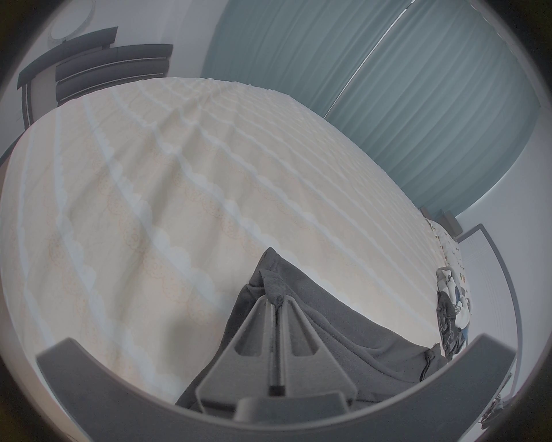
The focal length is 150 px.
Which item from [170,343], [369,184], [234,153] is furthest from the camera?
[369,184]

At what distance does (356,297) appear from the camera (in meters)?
0.175

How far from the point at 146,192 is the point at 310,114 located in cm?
94.6

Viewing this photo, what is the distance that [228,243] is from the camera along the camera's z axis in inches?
5.59

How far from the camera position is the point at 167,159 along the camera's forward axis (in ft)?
0.498

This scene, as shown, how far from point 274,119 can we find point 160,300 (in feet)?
1.618

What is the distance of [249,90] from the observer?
1.789 feet

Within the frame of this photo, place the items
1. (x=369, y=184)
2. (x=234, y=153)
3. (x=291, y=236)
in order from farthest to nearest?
1. (x=369, y=184)
2. (x=234, y=153)
3. (x=291, y=236)

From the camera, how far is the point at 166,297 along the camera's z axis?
0.091 meters

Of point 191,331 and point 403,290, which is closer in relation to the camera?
point 191,331

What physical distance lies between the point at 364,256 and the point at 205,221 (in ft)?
0.811

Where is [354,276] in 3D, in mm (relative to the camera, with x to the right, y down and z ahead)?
(115, 81, 194)

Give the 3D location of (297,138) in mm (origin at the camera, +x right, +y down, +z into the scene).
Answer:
(63, -232, 383)

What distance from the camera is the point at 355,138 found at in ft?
3.737

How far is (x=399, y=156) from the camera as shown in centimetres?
102.9

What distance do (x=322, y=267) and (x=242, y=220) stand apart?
11.3cm

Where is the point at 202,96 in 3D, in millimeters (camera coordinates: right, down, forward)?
(-193, -330, 295)

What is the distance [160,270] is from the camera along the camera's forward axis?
0.326 feet

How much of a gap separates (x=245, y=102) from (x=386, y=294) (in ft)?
2.058

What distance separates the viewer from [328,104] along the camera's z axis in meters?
1.049

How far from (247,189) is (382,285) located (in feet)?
0.895

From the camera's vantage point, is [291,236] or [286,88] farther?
[286,88]

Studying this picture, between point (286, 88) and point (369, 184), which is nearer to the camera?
point (369, 184)
